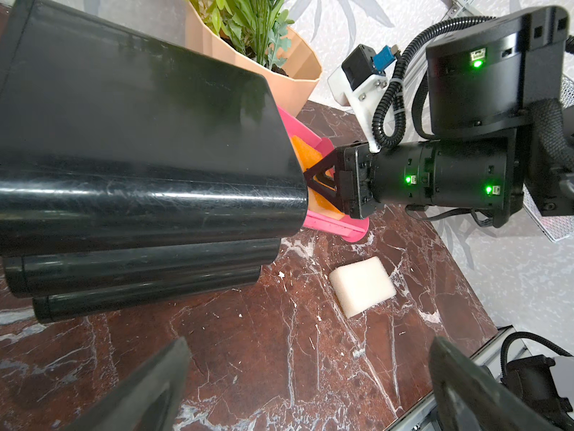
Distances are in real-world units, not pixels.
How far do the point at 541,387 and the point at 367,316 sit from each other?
22.4cm

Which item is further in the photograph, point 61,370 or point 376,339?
point 376,339

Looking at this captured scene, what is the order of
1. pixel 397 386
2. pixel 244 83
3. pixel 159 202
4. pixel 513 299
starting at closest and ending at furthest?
1. pixel 159 202
2. pixel 244 83
3. pixel 397 386
4. pixel 513 299

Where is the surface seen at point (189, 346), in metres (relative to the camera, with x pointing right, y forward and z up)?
(-0.104, 0.271, -0.133)

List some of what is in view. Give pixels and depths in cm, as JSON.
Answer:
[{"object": "pale foam block", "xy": [362, 285], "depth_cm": 38.6}, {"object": "black cabinet", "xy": [132, 149], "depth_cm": 15.4}]

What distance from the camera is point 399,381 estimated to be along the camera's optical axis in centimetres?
35.4

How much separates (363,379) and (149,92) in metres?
0.392

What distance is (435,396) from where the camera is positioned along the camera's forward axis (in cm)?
8.6

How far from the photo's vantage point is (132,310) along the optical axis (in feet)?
0.880

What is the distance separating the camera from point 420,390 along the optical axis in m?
0.360

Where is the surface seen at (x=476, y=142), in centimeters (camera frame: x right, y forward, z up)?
(14.3, 17.0, 5.2)

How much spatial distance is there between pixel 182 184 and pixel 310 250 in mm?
285

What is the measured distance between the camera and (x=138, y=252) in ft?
0.624

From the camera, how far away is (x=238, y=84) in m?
0.245

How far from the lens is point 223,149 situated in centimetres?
18.8

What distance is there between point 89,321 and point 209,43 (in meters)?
0.306

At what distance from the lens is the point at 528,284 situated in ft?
1.758

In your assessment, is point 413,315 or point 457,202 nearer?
point 457,202
